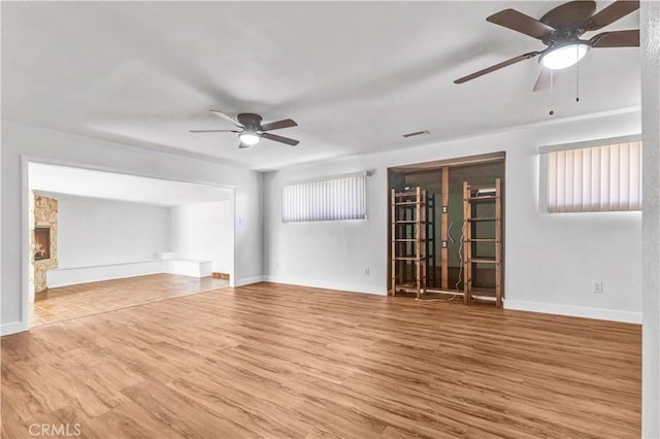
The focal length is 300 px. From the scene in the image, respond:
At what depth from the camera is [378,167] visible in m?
5.37

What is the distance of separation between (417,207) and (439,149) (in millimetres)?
1000

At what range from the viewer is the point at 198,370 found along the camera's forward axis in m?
2.46

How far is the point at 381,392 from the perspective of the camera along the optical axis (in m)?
2.10

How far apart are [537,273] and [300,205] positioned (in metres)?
4.19

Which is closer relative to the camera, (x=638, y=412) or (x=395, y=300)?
(x=638, y=412)

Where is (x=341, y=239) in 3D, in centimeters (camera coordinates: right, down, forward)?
(23, 39, 569)

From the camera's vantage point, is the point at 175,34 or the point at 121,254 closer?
the point at 175,34

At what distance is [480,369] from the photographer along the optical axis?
2416 millimetres

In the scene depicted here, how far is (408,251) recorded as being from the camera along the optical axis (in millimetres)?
5422

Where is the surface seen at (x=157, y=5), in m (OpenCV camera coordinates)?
(-1.02, -1.26, 1.74)

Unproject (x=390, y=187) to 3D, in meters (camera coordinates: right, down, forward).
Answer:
(1.08, -0.58, 5.33)

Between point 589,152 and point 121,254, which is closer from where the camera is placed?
point 589,152

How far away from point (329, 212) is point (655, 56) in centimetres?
526

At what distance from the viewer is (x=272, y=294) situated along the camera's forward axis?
536 centimetres

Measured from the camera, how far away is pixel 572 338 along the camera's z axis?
3.05 m

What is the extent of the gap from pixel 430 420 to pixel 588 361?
70.5 inches

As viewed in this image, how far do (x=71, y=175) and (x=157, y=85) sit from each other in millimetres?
3533

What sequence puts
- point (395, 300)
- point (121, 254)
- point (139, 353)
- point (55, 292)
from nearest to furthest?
point (139, 353) < point (395, 300) < point (55, 292) < point (121, 254)

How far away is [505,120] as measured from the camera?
3.76 m

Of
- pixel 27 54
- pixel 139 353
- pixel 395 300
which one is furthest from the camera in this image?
pixel 395 300

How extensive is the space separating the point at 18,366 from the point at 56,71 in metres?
2.54

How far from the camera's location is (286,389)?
2.16m
